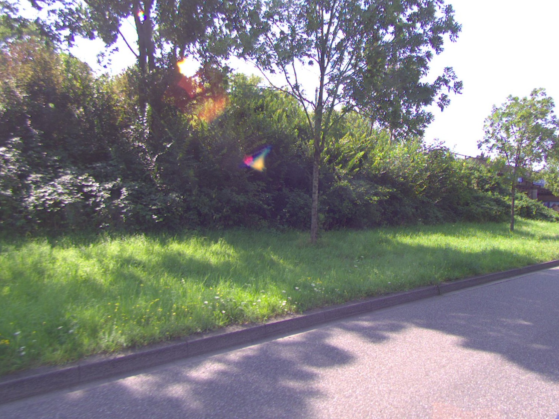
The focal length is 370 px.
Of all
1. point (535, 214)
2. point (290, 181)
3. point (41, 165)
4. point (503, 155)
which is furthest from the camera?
point (535, 214)

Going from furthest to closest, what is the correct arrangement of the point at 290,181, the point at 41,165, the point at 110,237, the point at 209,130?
the point at 290,181 → the point at 209,130 → the point at 41,165 → the point at 110,237

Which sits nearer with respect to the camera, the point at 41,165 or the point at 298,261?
the point at 298,261

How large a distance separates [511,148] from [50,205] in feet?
74.1

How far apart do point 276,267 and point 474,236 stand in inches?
390

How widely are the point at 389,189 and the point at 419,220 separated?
2.29m

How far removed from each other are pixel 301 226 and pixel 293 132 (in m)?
3.85

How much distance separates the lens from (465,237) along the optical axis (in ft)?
45.7

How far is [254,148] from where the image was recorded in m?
14.4

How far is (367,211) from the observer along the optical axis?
15.1 metres

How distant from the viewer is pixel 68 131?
42.8 feet

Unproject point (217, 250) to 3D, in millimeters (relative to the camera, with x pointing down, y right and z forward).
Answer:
(920, -1443, 8755)

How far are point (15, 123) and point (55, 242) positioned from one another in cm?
620

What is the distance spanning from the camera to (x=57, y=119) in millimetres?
12691

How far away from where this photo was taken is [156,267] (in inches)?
273

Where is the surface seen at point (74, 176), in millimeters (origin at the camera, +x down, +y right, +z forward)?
(-880, -5663, 10446)

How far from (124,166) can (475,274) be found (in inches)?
389

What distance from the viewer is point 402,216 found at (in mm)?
17508

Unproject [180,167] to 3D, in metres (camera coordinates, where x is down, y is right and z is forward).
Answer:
(-1.26, -3.12, 11.85)

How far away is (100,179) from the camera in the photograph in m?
11.6

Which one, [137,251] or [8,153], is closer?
[137,251]

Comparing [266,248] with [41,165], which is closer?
[266,248]

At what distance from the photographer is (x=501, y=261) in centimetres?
908
